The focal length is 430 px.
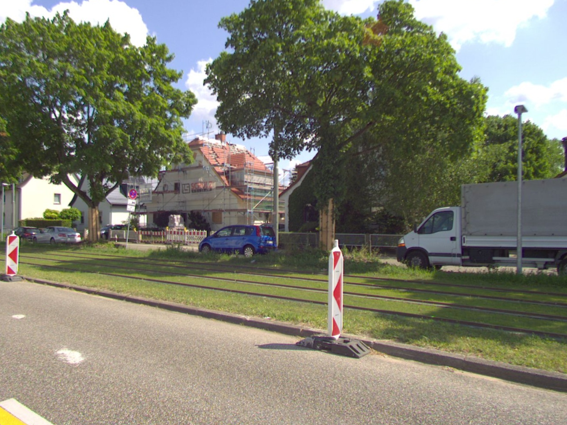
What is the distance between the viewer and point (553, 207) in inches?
509

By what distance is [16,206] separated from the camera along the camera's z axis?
5644cm

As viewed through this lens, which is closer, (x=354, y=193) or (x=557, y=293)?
(x=557, y=293)

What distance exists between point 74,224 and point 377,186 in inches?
1668

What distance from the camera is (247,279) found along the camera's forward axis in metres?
11.9

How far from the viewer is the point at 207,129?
3862 cm

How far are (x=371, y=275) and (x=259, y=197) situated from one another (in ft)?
88.9

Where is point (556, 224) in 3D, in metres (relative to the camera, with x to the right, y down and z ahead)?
(7.42, 0.31, 12.83)

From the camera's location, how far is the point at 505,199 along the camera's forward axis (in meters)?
13.6

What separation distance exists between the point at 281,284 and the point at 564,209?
26.6 ft

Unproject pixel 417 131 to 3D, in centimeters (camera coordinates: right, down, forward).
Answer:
(443, -266, 1506)

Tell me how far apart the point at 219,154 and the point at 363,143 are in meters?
15.4

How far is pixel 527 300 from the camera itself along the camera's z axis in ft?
30.5

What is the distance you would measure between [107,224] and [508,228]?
43774mm

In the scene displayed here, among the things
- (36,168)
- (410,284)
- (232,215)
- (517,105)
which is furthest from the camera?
(232,215)

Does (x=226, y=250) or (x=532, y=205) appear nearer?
(x=532, y=205)

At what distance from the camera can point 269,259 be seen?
16.3 m

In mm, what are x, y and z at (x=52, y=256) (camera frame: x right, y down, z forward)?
(-11309, 2137, 19677)

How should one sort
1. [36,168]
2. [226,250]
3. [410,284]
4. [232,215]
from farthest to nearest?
[232,215] → [36,168] → [226,250] → [410,284]

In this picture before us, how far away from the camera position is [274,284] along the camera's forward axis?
36.0 ft

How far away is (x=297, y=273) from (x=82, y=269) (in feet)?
24.2

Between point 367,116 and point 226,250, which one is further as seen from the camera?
point 226,250

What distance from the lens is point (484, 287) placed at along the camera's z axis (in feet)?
36.3
